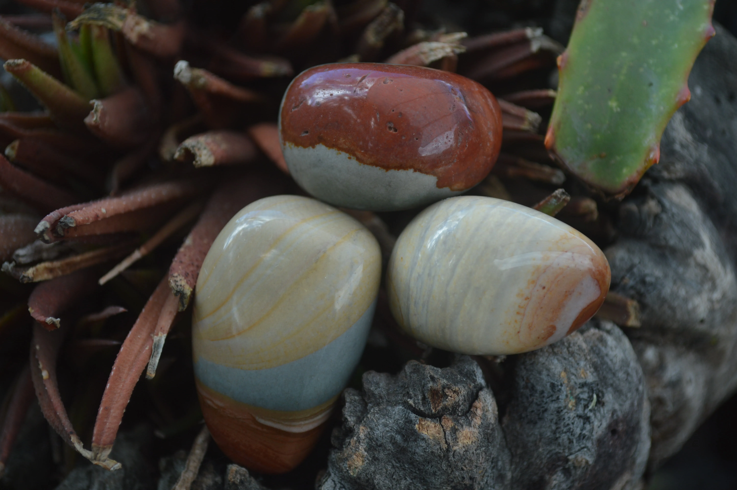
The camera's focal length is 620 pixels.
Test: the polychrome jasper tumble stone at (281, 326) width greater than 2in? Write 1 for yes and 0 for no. 0
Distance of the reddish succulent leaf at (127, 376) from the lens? 3.4in from the camera.
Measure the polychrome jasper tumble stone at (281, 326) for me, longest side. Around 1.5in long.
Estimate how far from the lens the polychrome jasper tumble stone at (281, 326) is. The camera is 3.3in from the polychrome jasper tumble stone at (281, 326).
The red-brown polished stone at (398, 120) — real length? Roughly 1.2in at its longest.
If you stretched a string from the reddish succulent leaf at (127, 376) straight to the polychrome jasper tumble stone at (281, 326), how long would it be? About 0.9in apart.
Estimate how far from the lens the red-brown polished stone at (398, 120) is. Somewhere near 3.4in.
